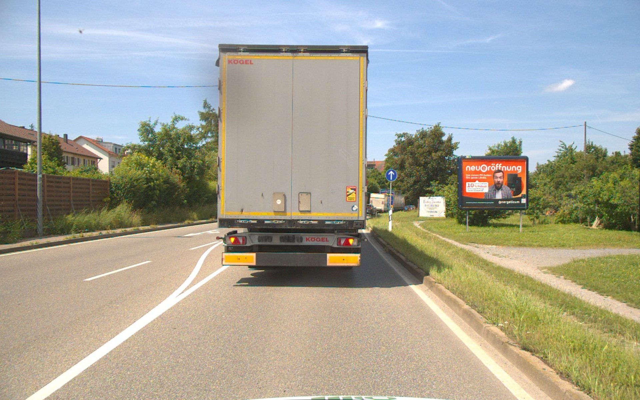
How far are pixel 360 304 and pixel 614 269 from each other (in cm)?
923

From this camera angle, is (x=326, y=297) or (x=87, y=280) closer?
(x=326, y=297)

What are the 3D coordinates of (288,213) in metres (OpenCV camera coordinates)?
(-0.63, 0.26, 9.13)

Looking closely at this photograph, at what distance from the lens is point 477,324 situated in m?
6.49

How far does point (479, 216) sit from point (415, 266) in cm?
2617

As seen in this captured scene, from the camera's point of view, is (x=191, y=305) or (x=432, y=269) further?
(x=432, y=269)

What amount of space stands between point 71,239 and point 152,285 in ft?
29.7

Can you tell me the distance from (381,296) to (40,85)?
1483 centimetres

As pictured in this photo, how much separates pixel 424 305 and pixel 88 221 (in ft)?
53.5

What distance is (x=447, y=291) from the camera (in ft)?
27.2

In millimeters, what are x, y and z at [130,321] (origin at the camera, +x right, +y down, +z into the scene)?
(-2399, 1467, 6643)

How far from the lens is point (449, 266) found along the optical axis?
10.3 meters

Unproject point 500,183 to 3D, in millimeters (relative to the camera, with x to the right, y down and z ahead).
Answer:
(9700, -723, 29730)

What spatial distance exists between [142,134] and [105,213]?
12.9 meters

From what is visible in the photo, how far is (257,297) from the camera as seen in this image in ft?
28.0

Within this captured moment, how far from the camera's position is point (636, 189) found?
2617 centimetres

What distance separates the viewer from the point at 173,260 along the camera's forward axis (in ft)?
43.0

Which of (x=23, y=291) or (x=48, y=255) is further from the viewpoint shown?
(x=48, y=255)

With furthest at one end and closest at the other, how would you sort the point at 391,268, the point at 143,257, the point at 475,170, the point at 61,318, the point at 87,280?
the point at 475,170 → the point at 143,257 → the point at 391,268 → the point at 87,280 → the point at 61,318

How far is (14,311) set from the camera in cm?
710

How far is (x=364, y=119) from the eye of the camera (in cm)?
913

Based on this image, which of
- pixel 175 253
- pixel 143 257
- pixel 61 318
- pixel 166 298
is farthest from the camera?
pixel 175 253

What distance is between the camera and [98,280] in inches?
387
